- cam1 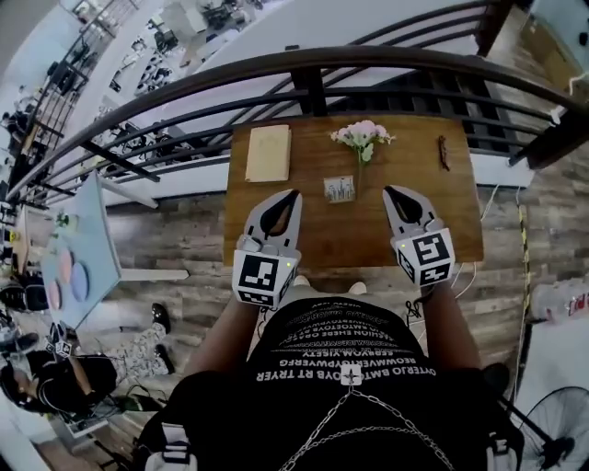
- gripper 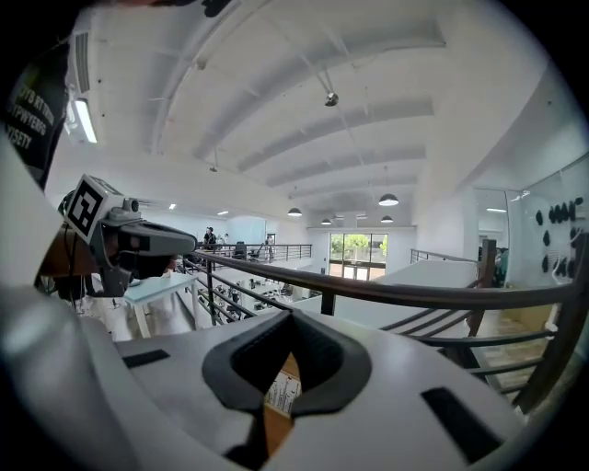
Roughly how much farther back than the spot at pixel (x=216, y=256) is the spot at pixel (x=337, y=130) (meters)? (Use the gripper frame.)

1.25m.

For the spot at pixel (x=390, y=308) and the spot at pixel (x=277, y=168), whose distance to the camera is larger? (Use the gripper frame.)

The spot at pixel (x=277, y=168).

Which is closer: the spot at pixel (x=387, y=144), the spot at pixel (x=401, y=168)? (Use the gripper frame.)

The spot at pixel (x=387, y=144).

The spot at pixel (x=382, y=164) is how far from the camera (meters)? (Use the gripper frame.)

3.45m.

